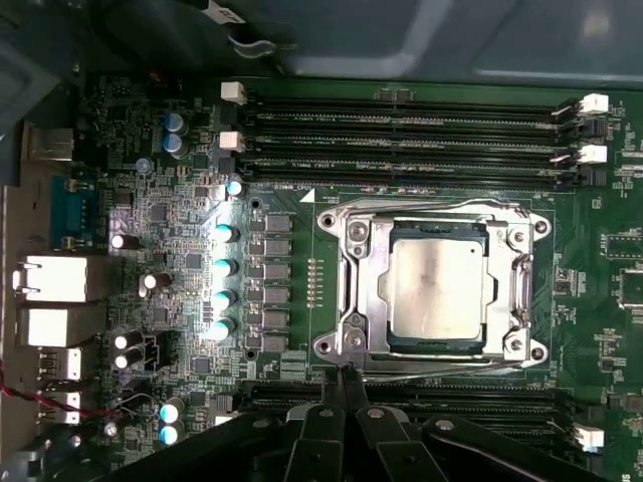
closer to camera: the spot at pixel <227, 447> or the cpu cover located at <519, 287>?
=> The spot at pixel <227, 447> is nearer the lens.
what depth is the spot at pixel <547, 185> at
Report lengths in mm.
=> Estimated at 173 mm.
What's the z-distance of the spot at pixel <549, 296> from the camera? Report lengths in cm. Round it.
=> It's about 18 cm away.
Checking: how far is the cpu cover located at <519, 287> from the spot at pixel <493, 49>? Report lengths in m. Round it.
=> Roughly 0.10 m in a straight line.
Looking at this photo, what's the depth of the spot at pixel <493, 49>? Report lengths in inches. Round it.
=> The depth is 6 in.
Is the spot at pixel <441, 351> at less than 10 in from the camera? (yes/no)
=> yes
